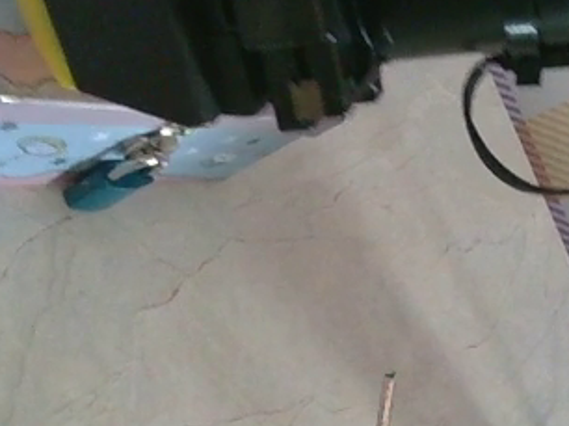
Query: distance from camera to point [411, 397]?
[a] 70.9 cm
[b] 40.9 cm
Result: b
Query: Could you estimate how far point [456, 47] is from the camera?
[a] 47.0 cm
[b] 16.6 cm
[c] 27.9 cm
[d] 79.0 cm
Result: b
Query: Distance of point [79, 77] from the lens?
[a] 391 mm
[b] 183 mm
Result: b
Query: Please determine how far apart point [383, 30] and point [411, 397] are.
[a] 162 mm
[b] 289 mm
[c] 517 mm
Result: b
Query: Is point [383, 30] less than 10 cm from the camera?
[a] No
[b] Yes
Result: a
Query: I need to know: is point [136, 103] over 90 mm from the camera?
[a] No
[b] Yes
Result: b
